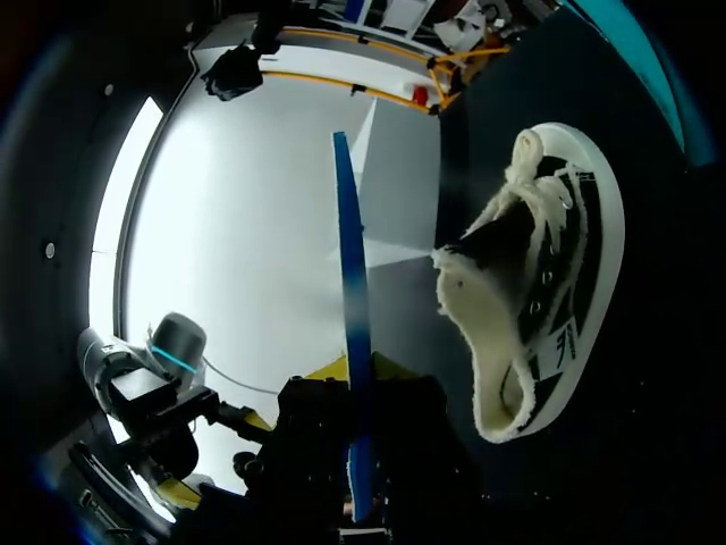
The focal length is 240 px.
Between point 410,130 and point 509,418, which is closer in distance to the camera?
point 509,418

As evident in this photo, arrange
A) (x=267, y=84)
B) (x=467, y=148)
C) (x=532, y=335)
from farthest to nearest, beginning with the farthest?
(x=267, y=84) → (x=467, y=148) → (x=532, y=335)

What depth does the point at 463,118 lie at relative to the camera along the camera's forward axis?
328 millimetres

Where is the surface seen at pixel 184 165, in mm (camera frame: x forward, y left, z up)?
(1348, 1406, 820)

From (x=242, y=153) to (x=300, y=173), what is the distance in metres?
0.492

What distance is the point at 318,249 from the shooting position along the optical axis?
157.7 centimetres

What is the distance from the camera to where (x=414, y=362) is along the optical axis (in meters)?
0.384

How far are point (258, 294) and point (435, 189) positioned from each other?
1389mm

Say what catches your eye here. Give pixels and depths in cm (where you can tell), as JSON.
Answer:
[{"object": "black shoe", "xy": [548, 290], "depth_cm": 9.9}, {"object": "thin blue blade", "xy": [352, 328]}]

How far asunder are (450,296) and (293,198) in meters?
1.568

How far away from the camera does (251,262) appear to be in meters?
1.466

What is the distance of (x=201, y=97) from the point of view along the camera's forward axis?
1371 millimetres

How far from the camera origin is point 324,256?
1.587 m

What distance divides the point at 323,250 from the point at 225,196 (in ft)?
2.692

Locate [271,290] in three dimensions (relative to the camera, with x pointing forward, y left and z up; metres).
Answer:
(1.494, 0.610, -0.130)

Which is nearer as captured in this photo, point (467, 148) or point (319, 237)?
point (467, 148)

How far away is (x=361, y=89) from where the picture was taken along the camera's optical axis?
111.1cm

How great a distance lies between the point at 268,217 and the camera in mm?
1500
